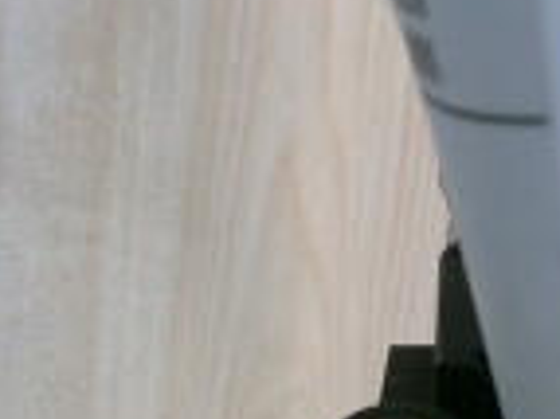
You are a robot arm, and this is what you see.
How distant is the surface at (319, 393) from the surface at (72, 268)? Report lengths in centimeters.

9.6 centimeters

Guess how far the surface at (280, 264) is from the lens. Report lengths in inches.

9.8 inches

